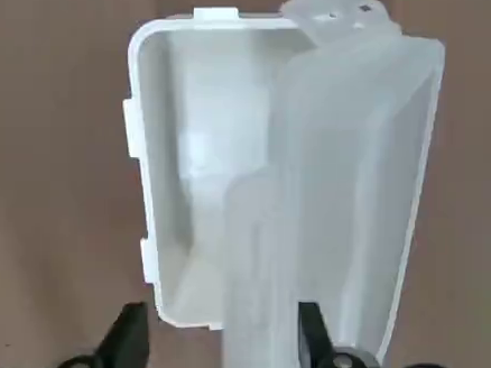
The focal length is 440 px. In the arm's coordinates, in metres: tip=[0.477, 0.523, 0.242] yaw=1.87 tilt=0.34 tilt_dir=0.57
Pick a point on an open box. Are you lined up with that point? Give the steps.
Open box: pixel (182, 175)
Spot straight below the gripper: (213, 118)
Gap right in the picture ≈ -0.029 m
Gap up in the picture ≈ -0.049 m
Picture right, in the arm's axes = (cos(yaw), sin(yaw)) = (cos(1.87), sin(1.87)) = (-0.295, 0.956)
Picture up, in the arm's axes = (-sin(yaw), cos(yaw)) = (-0.956, -0.295)
Move = gap right · picture right + gap up · picture up = -0.029 · (-0.295, 0.956) + (-0.049) · (-0.956, -0.295) = (0.055, -0.013) m
Target = tip + move = (0.477, 0.523) + (0.055, -0.013) = (0.532, 0.510) m
Distance to move = √(0.055² + (-0.013)²) = 0.057 m
Lined up (within 0.02 m)? 0.057 ≥ 0.02, so no
